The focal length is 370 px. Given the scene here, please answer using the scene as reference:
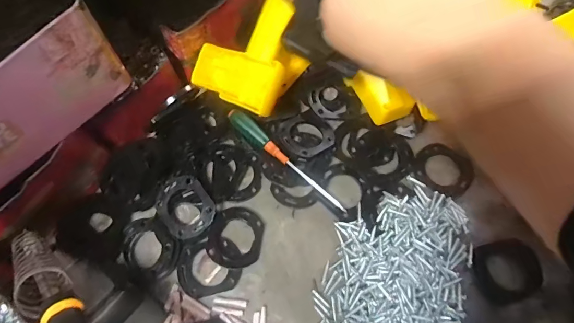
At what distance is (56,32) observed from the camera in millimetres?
253

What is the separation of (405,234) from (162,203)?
235mm

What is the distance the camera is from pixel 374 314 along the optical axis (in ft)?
1.043

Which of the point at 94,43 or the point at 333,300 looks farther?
the point at 333,300

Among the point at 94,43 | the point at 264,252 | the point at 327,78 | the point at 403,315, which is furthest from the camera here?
the point at 327,78

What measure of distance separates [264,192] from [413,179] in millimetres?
152

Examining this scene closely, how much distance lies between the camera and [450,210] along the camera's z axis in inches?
14.14

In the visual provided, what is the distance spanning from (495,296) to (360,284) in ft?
0.393

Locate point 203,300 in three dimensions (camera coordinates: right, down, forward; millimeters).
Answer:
(-75, 125, 337)

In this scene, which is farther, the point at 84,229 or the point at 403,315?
the point at 84,229

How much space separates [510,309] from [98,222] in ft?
1.265

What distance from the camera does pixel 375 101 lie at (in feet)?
1.219

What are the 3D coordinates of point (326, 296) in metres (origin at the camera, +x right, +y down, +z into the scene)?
(0.035, 0.121, 0.334)

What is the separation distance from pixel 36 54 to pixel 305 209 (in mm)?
253

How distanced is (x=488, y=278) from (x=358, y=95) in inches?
8.41

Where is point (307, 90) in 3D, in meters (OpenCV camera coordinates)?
(0.022, -0.078, 0.410)

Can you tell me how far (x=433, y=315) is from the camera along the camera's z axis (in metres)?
0.318

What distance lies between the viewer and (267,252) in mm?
355

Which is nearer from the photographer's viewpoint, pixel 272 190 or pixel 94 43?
pixel 94 43

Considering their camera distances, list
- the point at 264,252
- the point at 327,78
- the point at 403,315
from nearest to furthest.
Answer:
the point at 403,315
the point at 264,252
the point at 327,78

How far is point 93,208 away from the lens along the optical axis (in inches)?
14.52

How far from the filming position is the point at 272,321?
0.329 m

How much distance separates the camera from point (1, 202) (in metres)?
0.297
